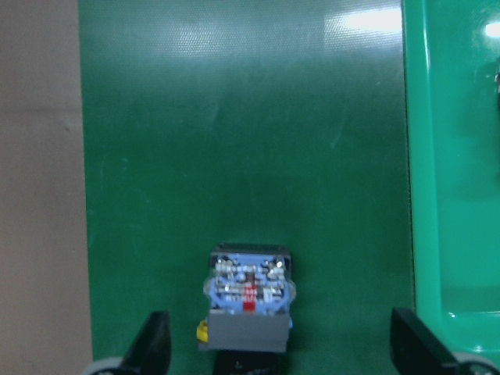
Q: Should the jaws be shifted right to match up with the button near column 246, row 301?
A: nope
